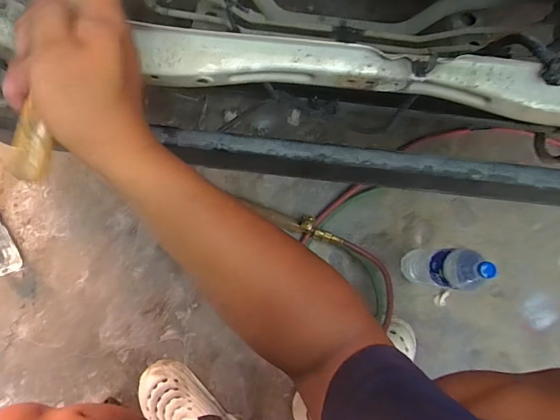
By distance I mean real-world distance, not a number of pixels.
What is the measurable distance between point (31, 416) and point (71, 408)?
46 mm

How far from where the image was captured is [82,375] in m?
0.775

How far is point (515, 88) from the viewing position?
392 millimetres

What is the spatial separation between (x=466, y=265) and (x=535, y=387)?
0.245 meters

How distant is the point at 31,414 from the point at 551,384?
0.675 meters

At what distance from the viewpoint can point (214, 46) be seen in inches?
14.42

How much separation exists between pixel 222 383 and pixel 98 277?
361 millimetres

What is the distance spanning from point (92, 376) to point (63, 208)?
37.6 cm

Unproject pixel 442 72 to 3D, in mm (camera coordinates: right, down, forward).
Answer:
(161, -139, 391)

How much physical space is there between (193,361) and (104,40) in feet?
2.411

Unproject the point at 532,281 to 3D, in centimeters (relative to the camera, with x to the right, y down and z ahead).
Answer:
(64.3, 18.3, 101.6)

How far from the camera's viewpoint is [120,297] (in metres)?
0.803

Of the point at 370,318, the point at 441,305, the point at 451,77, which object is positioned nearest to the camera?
the point at 370,318

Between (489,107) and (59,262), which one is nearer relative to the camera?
(489,107)

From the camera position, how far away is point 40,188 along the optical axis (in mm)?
803

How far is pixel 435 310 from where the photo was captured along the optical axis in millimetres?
897

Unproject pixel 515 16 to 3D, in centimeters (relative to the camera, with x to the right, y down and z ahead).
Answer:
(40.8, -33.7, 68.8)

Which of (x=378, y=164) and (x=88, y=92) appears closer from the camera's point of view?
(x=88, y=92)

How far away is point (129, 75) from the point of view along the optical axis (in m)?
0.249

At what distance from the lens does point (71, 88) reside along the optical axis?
8.65 inches

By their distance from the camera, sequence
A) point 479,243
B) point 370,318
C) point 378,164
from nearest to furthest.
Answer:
point 370,318 < point 378,164 < point 479,243

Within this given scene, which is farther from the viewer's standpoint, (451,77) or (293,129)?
(293,129)

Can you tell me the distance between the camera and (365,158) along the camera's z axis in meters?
0.462
